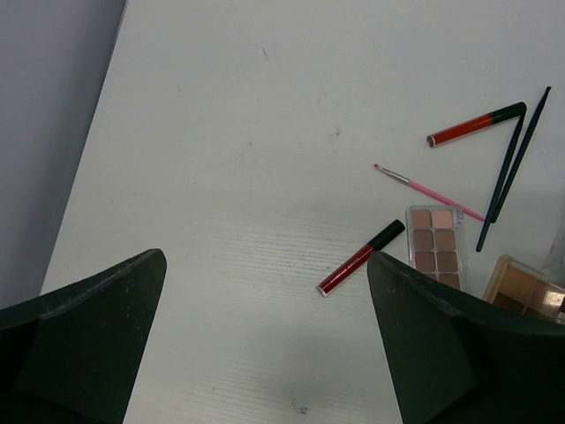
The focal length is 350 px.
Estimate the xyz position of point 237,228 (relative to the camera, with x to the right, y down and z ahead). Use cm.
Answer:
(-4.3, 1.1, 35.7)

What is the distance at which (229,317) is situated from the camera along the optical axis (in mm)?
335

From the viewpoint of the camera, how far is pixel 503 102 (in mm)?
363

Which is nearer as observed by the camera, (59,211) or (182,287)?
(182,287)

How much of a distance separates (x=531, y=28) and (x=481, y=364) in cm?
46.3

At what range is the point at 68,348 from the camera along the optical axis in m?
0.08

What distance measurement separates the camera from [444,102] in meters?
0.37

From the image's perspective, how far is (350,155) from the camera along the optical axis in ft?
1.20

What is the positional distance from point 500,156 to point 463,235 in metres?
0.10

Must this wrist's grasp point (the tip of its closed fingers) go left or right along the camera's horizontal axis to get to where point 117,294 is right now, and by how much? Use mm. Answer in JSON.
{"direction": "left", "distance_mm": 45}

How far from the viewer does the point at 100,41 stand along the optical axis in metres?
0.44

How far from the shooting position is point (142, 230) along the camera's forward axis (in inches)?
14.44

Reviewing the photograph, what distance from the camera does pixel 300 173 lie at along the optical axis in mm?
365

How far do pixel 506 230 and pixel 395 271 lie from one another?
281 millimetres

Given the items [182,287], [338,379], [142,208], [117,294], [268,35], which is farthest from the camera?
[268,35]

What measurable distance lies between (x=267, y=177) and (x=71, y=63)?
0.28m

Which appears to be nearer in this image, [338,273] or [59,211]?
[338,273]

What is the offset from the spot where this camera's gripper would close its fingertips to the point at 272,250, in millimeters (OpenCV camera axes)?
(-1, 16, 198)

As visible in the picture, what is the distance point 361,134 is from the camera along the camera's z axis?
1.211ft

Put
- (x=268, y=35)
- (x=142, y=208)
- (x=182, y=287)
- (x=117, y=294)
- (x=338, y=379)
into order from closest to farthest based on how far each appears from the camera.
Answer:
(x=117, y=294) → (x=338, y=379) → (x=182, y=287) → (x=142, y=208) → (x=268, y=35)

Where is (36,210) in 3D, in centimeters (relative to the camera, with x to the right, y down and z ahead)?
(-27.0, -0.7, 38.0)

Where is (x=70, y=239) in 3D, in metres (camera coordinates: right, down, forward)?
(-0.228, 0.025, 0.373)

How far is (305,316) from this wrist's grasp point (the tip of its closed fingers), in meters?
0.20

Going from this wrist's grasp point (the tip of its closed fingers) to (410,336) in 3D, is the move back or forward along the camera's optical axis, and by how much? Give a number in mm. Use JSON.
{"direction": "back", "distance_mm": 47}

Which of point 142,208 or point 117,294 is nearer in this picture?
point 117,294

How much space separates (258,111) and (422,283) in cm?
32.4

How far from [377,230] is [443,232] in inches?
2.46
